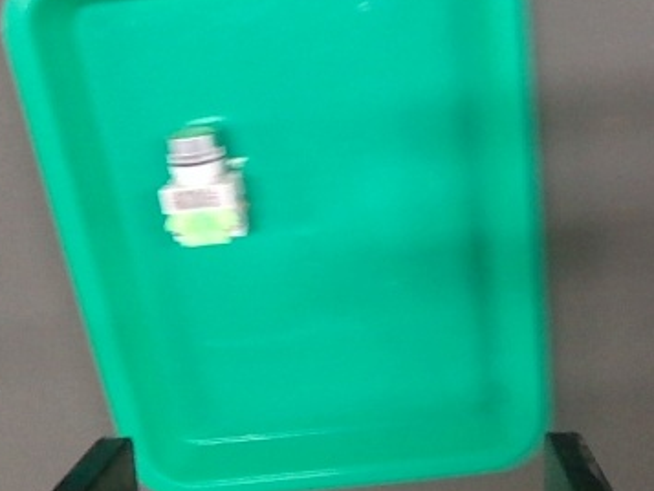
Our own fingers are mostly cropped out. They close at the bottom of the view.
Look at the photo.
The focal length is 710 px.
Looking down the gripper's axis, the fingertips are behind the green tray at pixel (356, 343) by 28.2 centimeters.
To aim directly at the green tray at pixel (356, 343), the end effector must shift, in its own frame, down.
